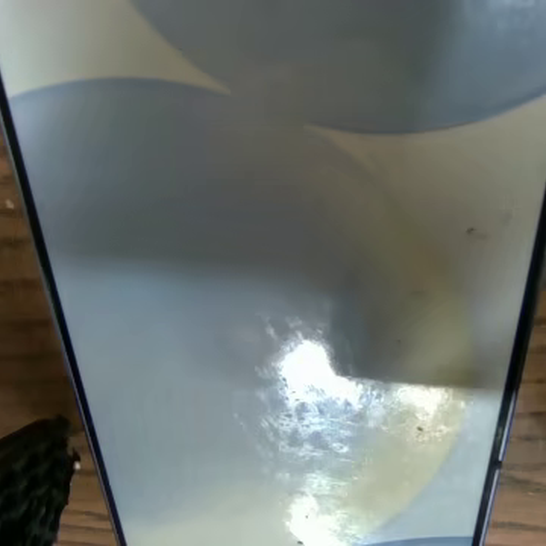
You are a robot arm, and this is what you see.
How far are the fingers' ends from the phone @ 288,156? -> I estimate 57mm.
